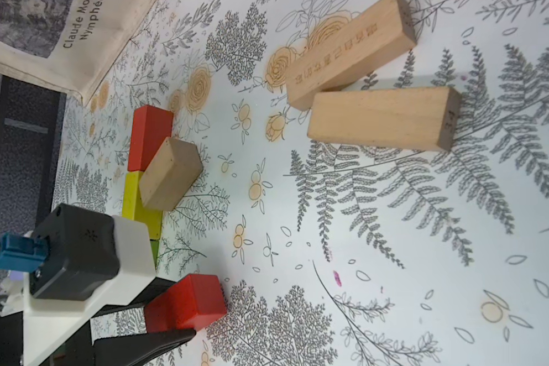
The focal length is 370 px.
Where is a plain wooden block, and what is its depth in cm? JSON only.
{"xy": [375, 37], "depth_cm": 18.9}
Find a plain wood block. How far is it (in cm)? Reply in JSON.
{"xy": [390, 118], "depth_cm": 17.8}
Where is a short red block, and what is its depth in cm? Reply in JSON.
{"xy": [191, 304], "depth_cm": 25.9}
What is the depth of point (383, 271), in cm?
18.7
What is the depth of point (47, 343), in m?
0.183
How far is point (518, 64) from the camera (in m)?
0.153
